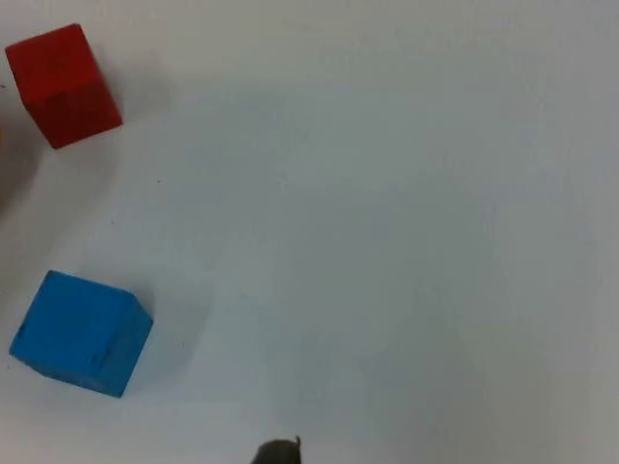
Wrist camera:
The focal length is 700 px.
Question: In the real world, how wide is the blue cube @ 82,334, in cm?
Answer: 6.5 centimeters

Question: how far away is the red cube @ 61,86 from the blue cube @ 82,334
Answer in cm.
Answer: 16.1 centimeters

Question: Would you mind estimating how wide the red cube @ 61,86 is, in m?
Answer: 0.047 meters

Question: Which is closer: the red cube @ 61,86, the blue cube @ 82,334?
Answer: the blue cube

